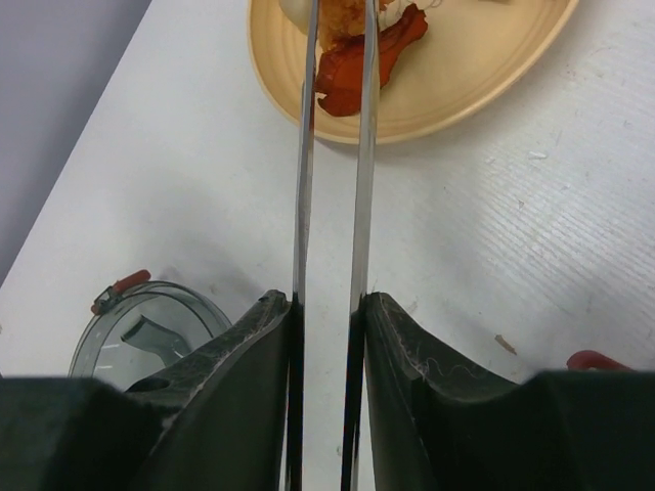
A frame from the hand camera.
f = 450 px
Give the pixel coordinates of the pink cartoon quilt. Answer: There isn't a pink cartoon quilt in this view.
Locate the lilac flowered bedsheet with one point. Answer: I can't tell, because I don't see any lilac flowered bedsheet.
